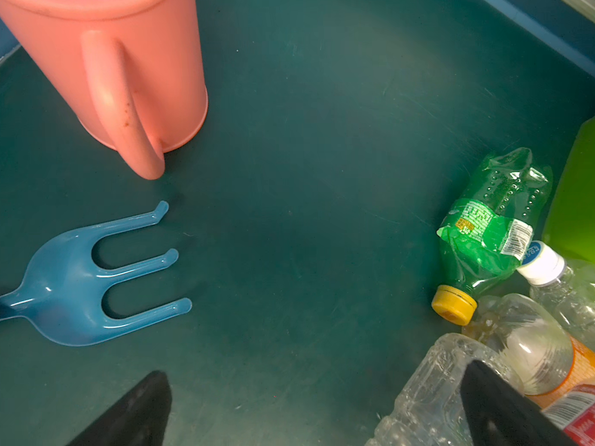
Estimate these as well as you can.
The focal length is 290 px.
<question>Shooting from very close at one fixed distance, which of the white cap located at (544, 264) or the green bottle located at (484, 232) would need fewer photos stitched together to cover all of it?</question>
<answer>the white cap</answer>
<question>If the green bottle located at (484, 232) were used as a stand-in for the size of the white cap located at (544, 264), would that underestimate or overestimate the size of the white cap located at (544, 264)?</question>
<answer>overestimate</answer>
